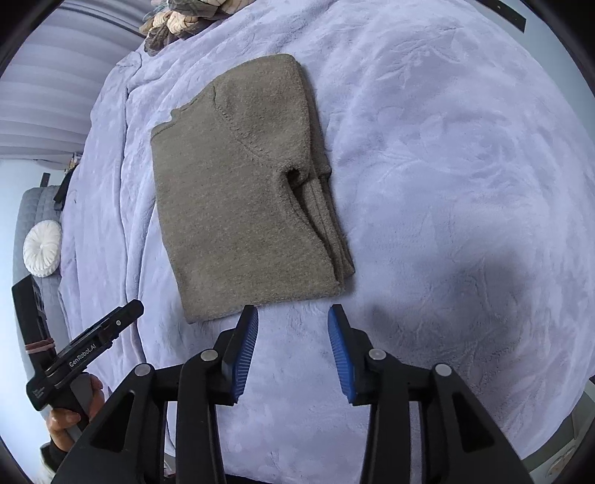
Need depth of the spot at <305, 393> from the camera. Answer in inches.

7.1 in

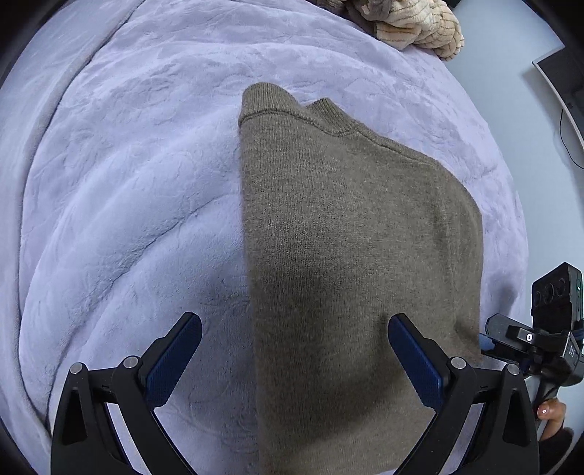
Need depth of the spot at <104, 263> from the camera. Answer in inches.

4.0 in

